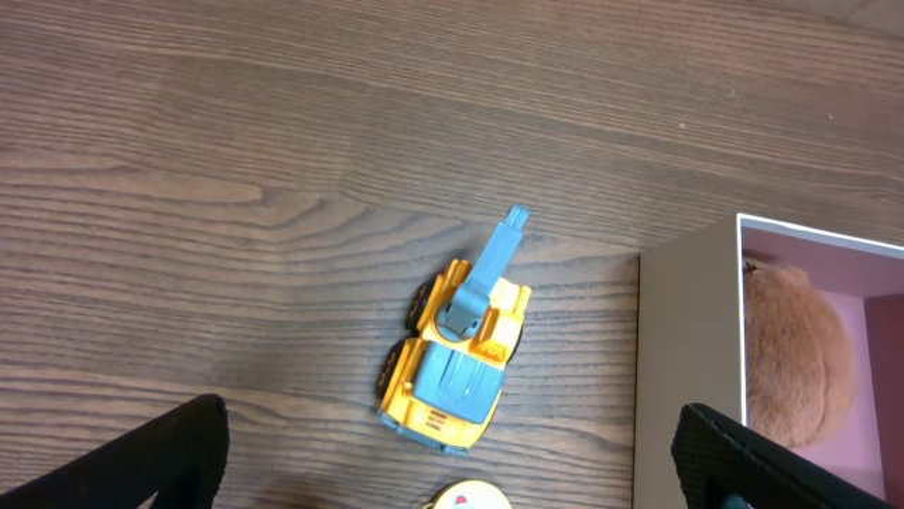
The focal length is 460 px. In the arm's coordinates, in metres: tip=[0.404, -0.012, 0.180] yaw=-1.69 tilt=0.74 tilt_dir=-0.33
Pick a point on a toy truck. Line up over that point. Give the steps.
Toy truck: pixel (441, 381)
Going straight down, the gripper lands at: (399, 396)
Gap right in the image ≈ 0.017 m
Gap up in the image ≈ 0.007 m
Image right, in the arm's axes = (cos(yaw), sin(yaw)) = (cos(-1.69), sin(-1.69)) = (-0.119, -0.993)
Image up, in the arm's axes = (-sin(yaw), cos(yaw)) = (0.993, -0.119)
Move = gap right · image right + gap up · image up = 0.017 · (-0.119, -0.993) + 0.007 · (0.993, -0.119) = (0.005, -0.018) m
New position = tip + move = (0.404, -0.012) + (0.005, -0.018) = (0.409, -0.030) m
Length of the move = √(0.005² + (-0.018)²) = 0.019 m
Lined up before the move (within 0.02 m)? 0.019 < 0.02, so yes
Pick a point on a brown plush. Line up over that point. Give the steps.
Brown plush: pixel (801, 383)
Going straight down, the gripper lands at: (399, 396)
Gap right in the image ≈ 0.212 m
Gap up in the image ≈ 0.006 m
Image right, in the arm's axes = (cos(yaw), sin(yaw)) = (cos(-1.69), sin(-1.69)) = (-0.119, -0.993)
Image up, in the arm's axes = (-sin(yaw), cos(yaw)) = (0.993, -0.119)
Move = gap right · image right + gap up · image up = 0.212 · (-0.119, -0.993) + 0.006 · (0.993, -0.119) = (-0.019, -0.211) m
New position = tip + move = (0.404, -0.012) + (-0.019, -0.211) = (0.385, -0.223) m
Length of the move = √((-0.019)² + (-0.211)²) = 0.212 m
Lined up before the move (within 0.02 m)? 0.212 ≥ 0.02, so no
